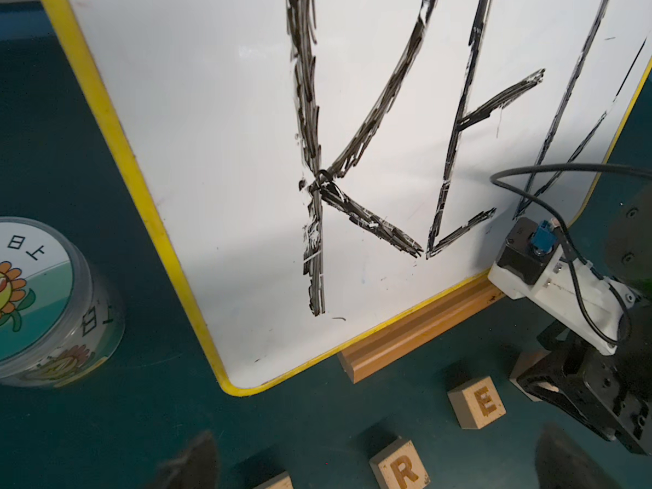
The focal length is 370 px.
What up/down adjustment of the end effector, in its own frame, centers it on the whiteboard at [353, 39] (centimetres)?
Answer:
8.4 centimetres up
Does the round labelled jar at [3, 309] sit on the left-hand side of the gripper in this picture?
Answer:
yes
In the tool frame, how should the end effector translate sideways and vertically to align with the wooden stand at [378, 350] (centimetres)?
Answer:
0.4 centimetres to the right, then 10.3 centimetres down
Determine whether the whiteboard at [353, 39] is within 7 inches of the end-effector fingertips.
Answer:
yes
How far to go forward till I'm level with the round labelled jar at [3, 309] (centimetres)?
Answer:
around 9.2 centimetres
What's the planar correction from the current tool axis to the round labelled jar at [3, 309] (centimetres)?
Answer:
19.5 centimetres to the left, then 3.4 centimetres down
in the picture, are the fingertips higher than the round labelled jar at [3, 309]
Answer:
no
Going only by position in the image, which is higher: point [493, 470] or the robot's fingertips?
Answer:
the robot's fingertips
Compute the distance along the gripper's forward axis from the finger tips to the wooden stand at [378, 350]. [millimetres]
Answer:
around 134 millimetres
